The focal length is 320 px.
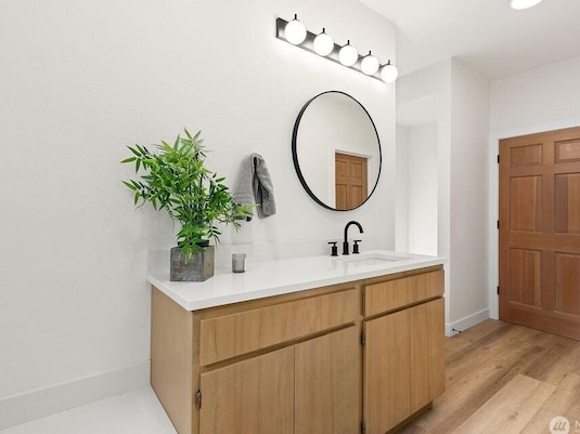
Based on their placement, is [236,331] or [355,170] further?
[355,170]

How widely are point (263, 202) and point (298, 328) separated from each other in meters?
0.72

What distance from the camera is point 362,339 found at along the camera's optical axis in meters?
1.37

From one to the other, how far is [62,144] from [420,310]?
5.68ft

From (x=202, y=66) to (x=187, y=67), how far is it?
75 millimetres

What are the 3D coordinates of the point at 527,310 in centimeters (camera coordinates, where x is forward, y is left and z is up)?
(307, -237, -93)

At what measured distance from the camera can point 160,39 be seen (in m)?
1.45

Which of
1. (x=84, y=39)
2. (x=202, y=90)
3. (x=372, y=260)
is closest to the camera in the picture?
(x=84, y=39)

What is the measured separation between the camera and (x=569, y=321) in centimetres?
279

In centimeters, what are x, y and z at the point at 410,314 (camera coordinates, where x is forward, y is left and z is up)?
(157, -60, -49)

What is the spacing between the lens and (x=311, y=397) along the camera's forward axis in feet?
3.94

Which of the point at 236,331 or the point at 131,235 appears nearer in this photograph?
the point at 236,331

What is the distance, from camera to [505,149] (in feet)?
10.6

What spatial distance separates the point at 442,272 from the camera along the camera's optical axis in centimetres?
178

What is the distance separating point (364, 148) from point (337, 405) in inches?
60.9

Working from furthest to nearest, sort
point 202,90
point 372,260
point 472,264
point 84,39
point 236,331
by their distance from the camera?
point 472,264
point 372,260
point 202,90
point 84,39
point 236,331

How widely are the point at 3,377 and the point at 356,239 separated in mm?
1783

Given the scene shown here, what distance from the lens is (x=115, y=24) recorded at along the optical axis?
1.35m

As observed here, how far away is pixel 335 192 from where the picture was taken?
79.2 inches

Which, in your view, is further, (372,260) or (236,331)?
(372,260)

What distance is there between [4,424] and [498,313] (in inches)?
152

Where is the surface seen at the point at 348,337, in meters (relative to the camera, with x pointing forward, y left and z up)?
(1.32, -0.25, -0.50)

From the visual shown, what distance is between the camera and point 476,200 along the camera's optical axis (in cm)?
320
